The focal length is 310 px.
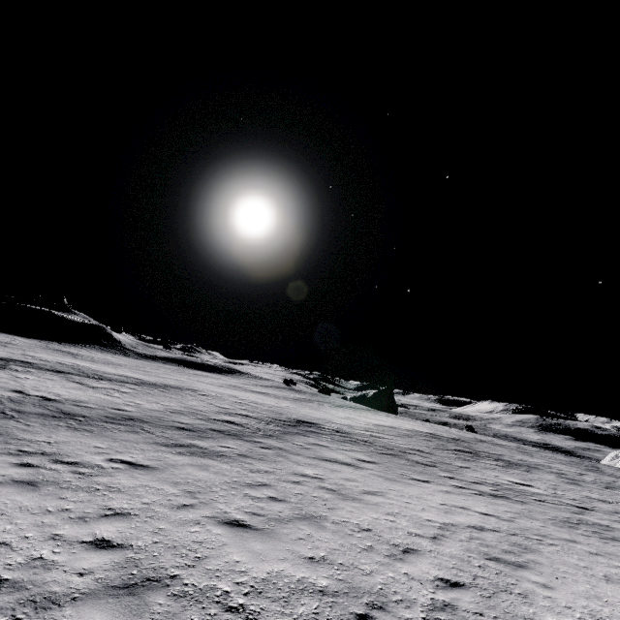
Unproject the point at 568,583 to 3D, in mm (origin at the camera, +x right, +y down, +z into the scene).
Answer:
(5391, 5714, 6473)

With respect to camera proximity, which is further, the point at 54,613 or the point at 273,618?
the point at 273,618

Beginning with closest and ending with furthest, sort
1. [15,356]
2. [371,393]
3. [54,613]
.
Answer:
[54,613], [15,356], [371,393]

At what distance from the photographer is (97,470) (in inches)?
300

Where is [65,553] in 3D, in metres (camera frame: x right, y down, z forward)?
(-3.45, 3.44, 4.37)

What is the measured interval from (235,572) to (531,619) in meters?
4.78

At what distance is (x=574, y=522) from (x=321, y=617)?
1295 cm

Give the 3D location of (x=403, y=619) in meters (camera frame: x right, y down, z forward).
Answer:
(1.32, 4.36, 4.37)

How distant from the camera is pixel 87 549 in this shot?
4551mm

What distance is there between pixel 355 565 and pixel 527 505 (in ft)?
37.9

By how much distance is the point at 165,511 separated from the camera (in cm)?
621

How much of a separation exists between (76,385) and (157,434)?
11.4 metres

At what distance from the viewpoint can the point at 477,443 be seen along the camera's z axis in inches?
1406

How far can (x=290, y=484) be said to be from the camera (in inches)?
369

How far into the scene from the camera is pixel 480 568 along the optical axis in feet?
21.0

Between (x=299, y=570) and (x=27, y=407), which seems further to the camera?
(x=27, y=407)

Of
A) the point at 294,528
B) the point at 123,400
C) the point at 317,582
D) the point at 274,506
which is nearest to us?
the point at 317,582

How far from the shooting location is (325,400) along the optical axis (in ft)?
180

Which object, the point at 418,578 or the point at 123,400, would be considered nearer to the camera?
the point at 418,578

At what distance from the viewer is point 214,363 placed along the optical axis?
250 ft

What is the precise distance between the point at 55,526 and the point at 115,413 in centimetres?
1079

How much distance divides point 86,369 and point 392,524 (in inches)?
1219

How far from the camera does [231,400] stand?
1104 inches
